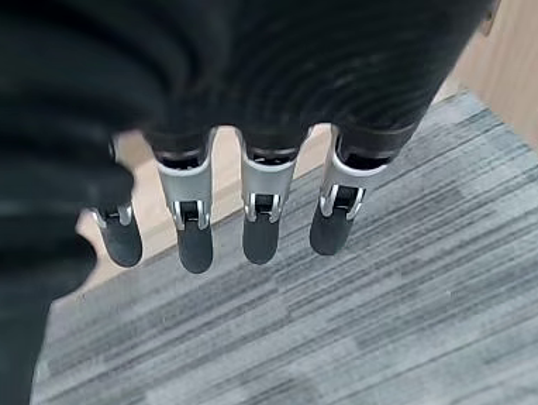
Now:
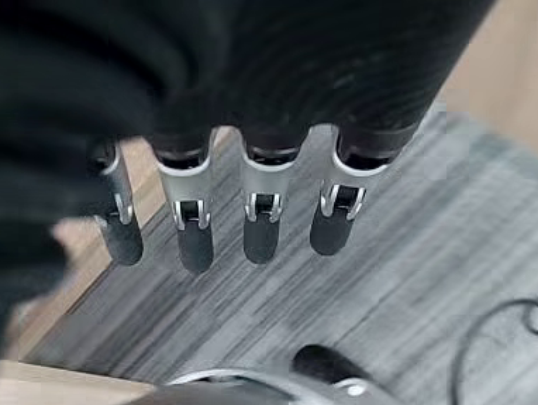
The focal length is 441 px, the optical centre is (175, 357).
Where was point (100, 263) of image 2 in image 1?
hidden
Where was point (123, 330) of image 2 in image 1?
[204, 293]
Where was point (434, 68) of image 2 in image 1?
on the gripper
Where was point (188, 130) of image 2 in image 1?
on the gripper
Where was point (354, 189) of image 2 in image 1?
on the gripper
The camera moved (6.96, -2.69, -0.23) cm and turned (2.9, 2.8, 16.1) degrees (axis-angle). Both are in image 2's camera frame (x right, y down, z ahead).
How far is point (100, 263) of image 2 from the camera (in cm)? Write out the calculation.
In image 1: hidden, so can't triangulate
Depth ≈ 70.2 cm
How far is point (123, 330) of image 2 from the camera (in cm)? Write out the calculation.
In image 1: (204, 293)
Lens distortion: small
Without the rotation = (204, 293) rotated by (-2.9, -2.8, -16.1) degrees = (167, 313)
Shift in x = 167 - 123 = 44 px
Pixels from centre = 167 - 175 = -8 px
Depth = (focal length × move right - pixels from centre × move ahead) / shift = (441 × 6.96 - (-8) × (-0.23)) / 44 = (3069.36 - 1.84) / 44 = 3067.52 / 44 = 69.7 cm
